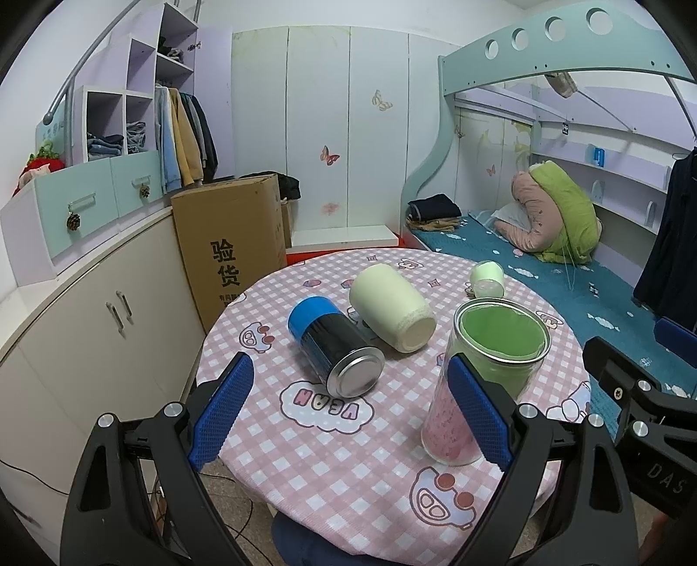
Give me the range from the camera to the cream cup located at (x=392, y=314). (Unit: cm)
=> 29.5 centimeters
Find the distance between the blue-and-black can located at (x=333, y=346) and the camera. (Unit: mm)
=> 246 millimeters
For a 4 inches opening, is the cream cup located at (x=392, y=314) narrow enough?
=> yes
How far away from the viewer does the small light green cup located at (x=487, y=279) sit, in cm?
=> 38.4 centimeters
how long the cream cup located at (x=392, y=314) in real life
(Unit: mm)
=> 123 millimeters
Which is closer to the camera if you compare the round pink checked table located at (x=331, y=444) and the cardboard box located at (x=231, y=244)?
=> the round pink checked table
